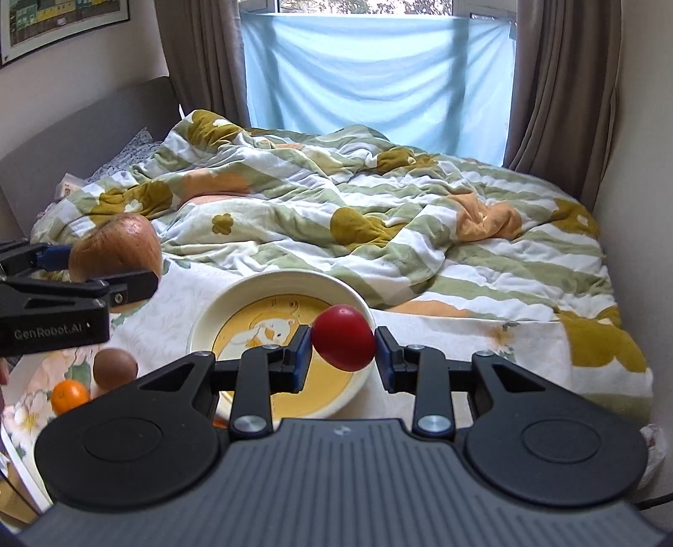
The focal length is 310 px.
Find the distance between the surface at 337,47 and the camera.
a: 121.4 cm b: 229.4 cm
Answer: a
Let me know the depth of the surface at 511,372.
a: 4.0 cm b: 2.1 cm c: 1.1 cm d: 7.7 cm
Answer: d
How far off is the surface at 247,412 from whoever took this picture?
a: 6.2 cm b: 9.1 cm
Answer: a
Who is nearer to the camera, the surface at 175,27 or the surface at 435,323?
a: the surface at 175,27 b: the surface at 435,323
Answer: b
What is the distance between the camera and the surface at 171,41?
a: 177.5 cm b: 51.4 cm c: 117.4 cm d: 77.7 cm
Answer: c
